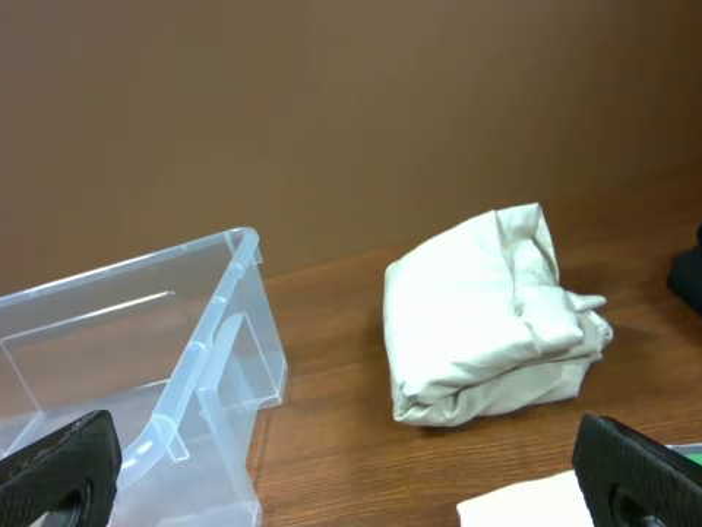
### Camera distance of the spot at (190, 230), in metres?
Close to 0.626 metres.

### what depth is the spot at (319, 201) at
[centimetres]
60.7 centimetres from the camera.

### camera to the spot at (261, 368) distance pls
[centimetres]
Approximately 37.8 centimetres.

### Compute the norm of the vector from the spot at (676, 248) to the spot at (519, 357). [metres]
It's about 0.255 metres.

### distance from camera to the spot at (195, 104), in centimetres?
I'd say 54.9 centimetres.

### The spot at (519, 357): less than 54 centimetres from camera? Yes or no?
yes

